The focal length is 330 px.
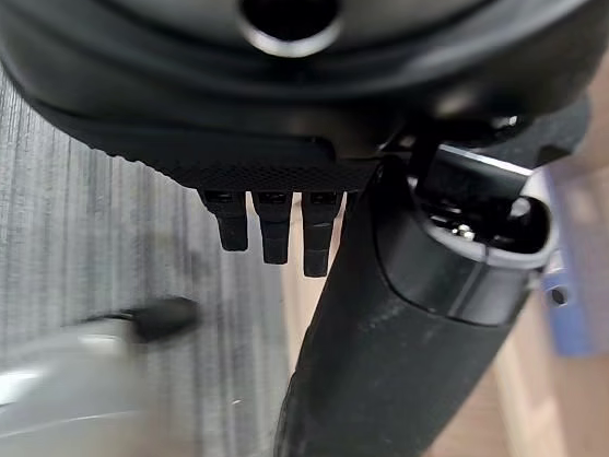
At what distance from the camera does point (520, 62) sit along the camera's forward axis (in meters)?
0.04

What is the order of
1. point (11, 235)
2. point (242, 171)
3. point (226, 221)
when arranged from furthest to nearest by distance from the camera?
point (11, 235) > point (226, 221) > point (242, 171)

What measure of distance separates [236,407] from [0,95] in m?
0.69

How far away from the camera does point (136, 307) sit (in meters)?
0.58

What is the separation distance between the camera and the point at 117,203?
612 mm

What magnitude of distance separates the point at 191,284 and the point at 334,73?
64.8cm

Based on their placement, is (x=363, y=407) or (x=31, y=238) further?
(x=31, y=238)

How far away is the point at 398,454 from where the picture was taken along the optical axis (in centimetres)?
6.6

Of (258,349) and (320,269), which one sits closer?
(320,269)

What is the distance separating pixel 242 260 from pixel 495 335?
2.241ft

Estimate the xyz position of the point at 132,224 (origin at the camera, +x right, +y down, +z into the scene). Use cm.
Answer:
(-31.9, -0.6, 61.6)

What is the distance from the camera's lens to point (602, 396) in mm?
512

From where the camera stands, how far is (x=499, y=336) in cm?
5.7

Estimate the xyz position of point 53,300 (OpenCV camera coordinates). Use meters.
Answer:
(-0.402, 0.115, 0.522)

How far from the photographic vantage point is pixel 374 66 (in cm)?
4.6

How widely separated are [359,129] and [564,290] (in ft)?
1.64

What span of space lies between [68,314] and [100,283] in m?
0.06

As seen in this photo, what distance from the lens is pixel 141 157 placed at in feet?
0.23

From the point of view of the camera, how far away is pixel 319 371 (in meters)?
0.07

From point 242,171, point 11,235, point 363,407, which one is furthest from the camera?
point 11,235

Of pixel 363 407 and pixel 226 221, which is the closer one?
pixel 363 407

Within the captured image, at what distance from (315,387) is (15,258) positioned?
63.6 centimetres

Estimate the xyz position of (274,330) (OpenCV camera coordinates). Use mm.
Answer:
(-65, 224, 711)
